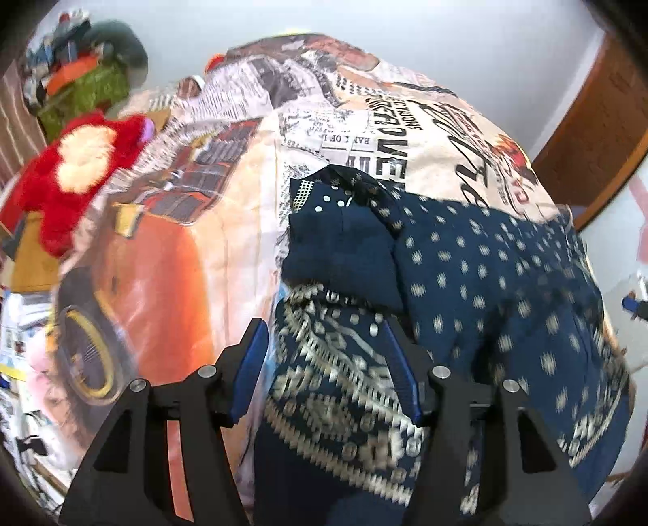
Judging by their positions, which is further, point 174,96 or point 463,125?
point 174,96

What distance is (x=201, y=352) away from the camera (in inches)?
6.68

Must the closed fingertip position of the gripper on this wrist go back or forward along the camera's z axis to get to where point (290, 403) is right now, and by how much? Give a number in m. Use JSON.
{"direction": "forward", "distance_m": 0.047}

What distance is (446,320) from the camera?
0.631 feet

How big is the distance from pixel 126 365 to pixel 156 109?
0.77 metres

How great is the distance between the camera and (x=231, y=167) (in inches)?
10.51

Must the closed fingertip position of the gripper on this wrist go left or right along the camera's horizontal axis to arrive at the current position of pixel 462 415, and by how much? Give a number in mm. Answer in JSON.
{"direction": "right", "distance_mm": 39}

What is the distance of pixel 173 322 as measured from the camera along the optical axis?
16.2 centimetres

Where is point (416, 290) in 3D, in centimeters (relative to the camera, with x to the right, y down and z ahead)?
(8.1, 2.6, 20.8)

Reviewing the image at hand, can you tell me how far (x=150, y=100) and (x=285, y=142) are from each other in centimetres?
67.6

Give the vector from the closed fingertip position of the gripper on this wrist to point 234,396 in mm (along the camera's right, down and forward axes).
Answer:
(-29, 9, -63)

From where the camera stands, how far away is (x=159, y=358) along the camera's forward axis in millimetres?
144

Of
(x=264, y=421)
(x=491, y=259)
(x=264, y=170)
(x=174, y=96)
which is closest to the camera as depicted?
(x=264, y=421)

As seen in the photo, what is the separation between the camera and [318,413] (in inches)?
6.66

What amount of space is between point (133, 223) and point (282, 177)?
184 millimetres

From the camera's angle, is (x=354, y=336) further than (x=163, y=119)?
No

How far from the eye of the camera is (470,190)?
307mm

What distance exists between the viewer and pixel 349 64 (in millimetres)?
449

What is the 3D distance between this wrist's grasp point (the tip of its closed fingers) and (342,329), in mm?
89

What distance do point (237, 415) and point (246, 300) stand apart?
15.4 cm

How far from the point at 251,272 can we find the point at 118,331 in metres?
0.13

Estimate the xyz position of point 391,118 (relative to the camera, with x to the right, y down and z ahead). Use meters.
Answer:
(0.103, -0.222, 0.333)

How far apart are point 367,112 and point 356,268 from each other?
0.27 metres

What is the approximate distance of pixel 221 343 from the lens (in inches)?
7.21

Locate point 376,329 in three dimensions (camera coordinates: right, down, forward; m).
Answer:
(0.045, 0.061, 0.214)

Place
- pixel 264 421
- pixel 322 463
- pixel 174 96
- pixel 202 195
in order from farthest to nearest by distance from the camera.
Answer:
pixel 174 96 → pixel 202 195 → pixel 264 421 → pixel 322 463

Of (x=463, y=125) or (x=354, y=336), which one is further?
(x=463, y=125)
